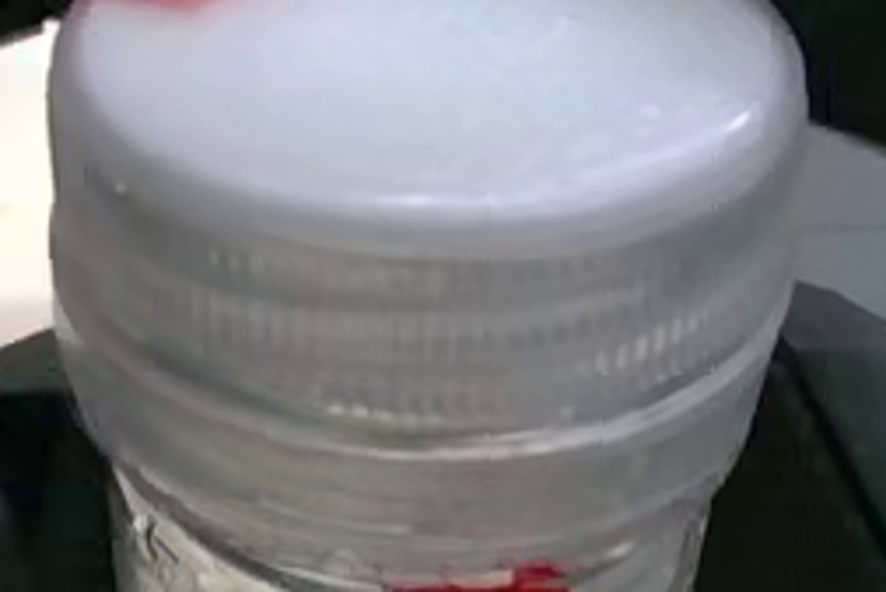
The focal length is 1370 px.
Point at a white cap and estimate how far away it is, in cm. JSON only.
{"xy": [425, 201], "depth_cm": 5.4}
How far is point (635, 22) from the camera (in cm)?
6.4
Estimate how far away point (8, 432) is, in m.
0.07
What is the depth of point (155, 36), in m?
0.06
